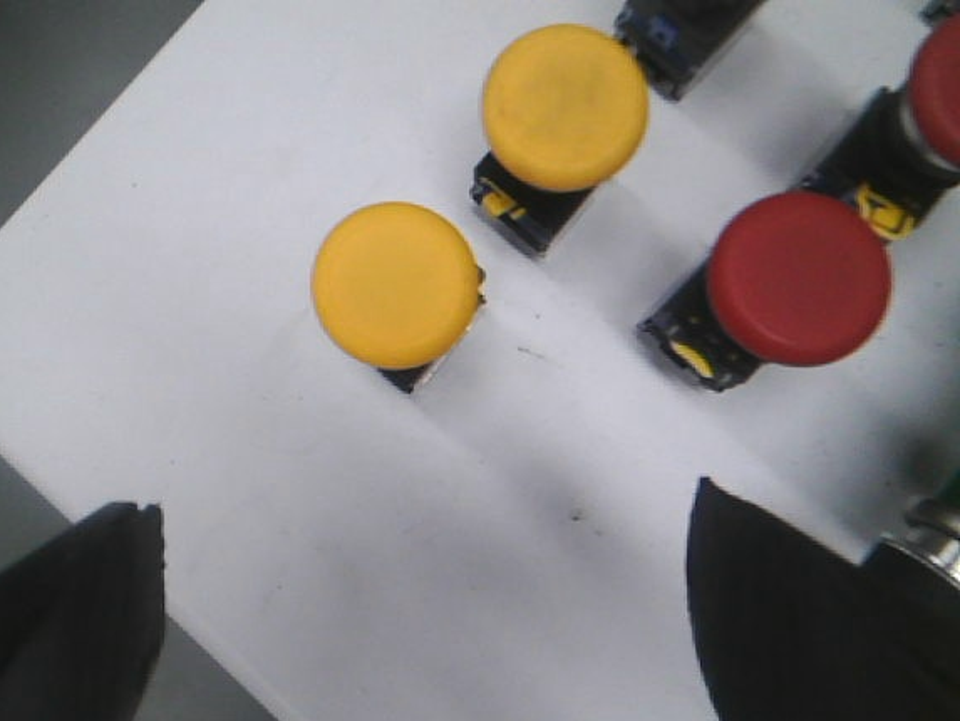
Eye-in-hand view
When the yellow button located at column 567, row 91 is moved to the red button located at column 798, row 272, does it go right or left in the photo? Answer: right
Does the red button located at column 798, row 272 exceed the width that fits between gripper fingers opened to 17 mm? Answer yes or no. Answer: yes
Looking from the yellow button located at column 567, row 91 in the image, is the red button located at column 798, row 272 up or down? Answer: down
